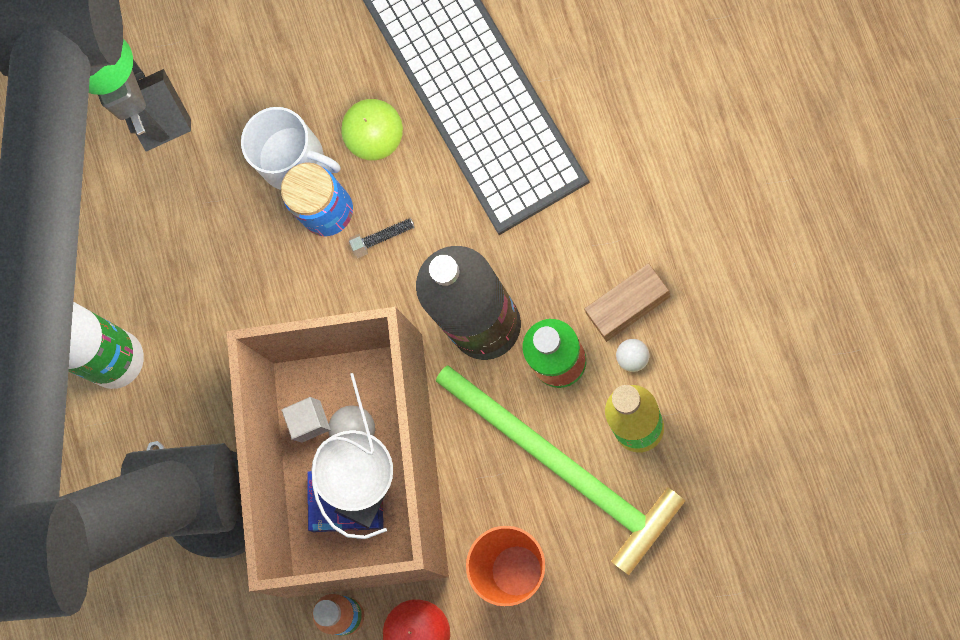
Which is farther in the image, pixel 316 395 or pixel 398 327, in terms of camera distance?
pixel 316 395

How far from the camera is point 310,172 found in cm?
216.6

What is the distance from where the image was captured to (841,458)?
2119 mm

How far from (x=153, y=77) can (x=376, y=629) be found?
0.705m

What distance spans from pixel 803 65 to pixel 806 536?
578 millimetres

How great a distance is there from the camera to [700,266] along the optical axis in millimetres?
2188

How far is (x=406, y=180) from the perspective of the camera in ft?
7.432

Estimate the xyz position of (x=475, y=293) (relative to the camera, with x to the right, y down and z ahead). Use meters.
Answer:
(-0.005, -0.029, 1.958)

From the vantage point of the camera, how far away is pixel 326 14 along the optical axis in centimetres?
232.5

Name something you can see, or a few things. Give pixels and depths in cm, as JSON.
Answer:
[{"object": "bottle", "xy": [554, 353], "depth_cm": 206.5}, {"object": "cup", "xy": [505, 566], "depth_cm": 214.8}]

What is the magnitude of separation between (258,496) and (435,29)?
2.095ft

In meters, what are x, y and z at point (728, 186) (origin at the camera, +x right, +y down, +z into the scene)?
(0.304, -0.163, 2.202)

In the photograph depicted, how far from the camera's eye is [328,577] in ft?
6.592

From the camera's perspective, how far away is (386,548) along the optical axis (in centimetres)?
217.5

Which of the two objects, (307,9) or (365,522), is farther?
(307,9)

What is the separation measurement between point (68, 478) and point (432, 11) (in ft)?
2.447

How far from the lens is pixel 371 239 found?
2.239m
